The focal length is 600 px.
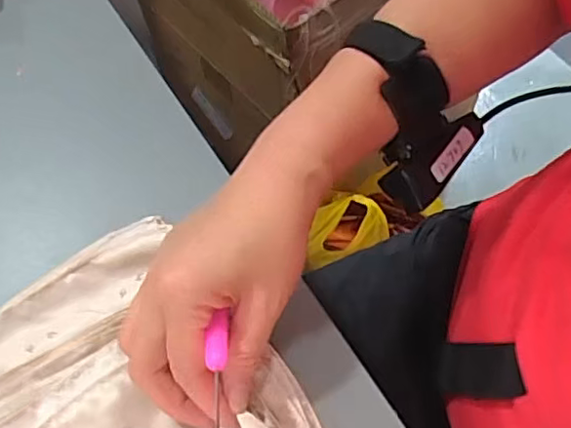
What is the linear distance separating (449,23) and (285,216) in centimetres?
14.4

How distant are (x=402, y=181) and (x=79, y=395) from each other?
0.719 ft

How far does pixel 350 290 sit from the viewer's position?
1.678ft

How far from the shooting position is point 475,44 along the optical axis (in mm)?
338

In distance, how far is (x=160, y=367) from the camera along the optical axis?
0.322m

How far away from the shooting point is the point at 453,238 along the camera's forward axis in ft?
1.620

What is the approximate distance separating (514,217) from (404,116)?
121mm

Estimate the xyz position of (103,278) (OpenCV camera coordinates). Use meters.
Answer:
(-0.114, 0.039, 0.386)

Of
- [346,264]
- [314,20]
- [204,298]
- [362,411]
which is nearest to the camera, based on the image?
[204,298]

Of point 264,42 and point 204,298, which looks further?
point 264,42

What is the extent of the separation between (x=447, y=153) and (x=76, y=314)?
248 millimetres

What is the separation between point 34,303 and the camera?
380mm

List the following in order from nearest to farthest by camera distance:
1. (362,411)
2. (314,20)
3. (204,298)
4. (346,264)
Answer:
(204,298) < (362,411) < (346,264) < (314,20)

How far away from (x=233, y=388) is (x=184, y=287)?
0.219 feet

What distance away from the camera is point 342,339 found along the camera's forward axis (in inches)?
14.65

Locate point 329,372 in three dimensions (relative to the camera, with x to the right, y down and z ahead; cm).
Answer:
(2.6, 9.3, 36.6)

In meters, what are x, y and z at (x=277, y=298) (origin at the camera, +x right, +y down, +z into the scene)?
(-0.004, 0.042, 0.312)

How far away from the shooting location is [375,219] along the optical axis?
0.825 m

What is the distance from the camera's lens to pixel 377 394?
361 millimetres

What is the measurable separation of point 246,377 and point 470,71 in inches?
8.46

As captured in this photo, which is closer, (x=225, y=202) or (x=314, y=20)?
(x=225, y=202)

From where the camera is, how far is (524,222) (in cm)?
38.7
